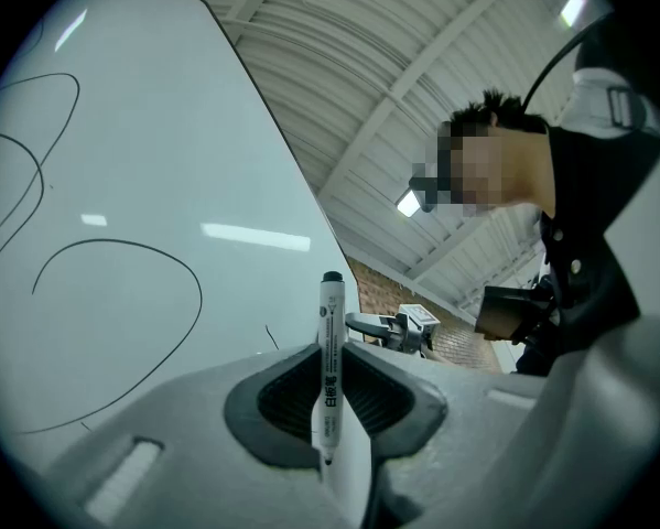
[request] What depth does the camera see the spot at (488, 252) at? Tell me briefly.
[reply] Approximately 79.2 inches.
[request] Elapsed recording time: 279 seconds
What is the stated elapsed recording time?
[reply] The stated elapsed recording time is 279 seconds.
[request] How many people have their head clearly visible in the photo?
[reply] One person has their head clearly visible.
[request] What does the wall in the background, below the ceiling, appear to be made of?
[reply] Brick
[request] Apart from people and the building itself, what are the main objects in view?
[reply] A marker, a whiteboard and a gripper
